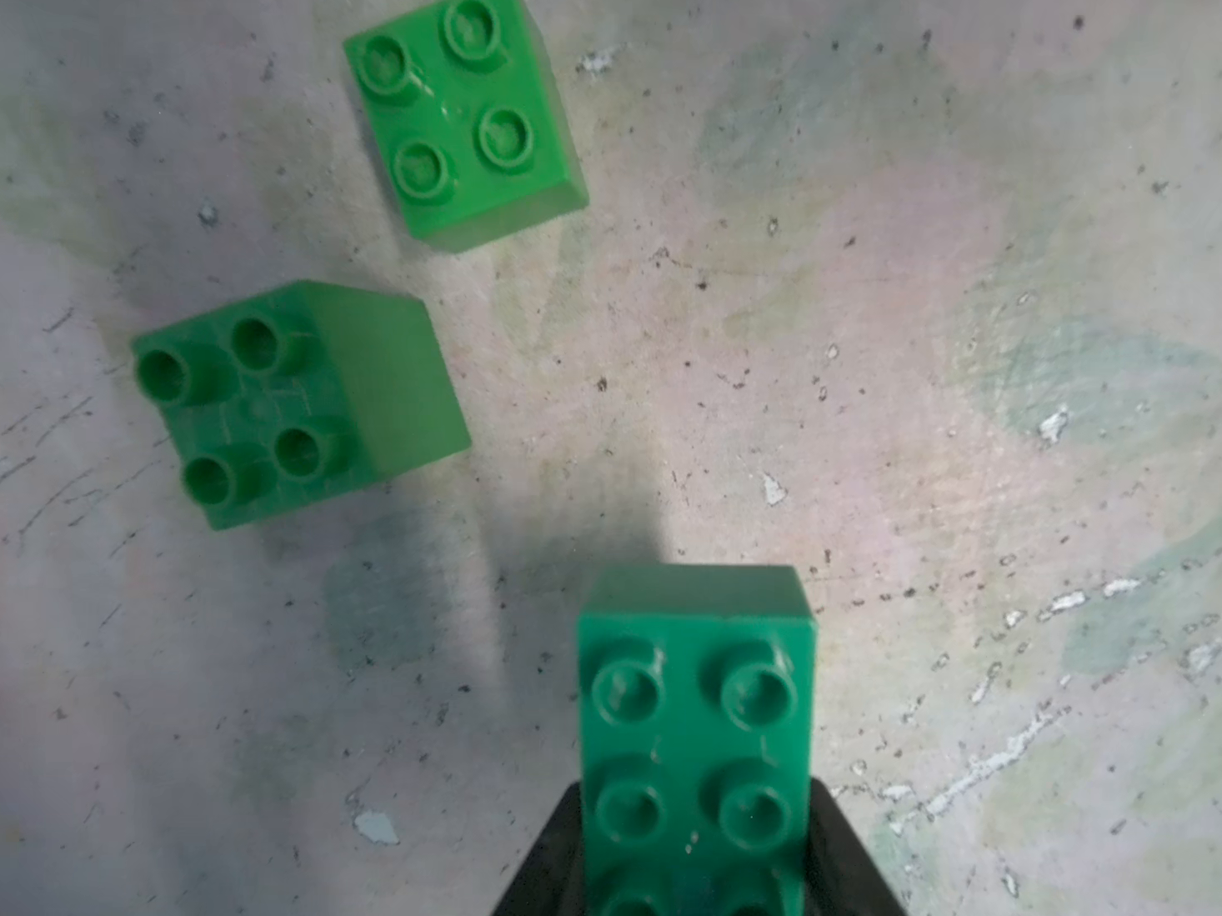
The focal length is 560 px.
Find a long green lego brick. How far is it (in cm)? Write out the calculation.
Location: (697, 740)
Edge pixels: (580, 749), (809, 749)
Apparent size = 809 - 580 = 229 px
Real size: about 3.0 cm
Distance from the camera = focal length * real size / apparent size = 560 * 3.0 / 229 = 7.3 cm
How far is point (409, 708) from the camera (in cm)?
14.0
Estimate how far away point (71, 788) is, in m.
0.15
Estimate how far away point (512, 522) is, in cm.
12.9
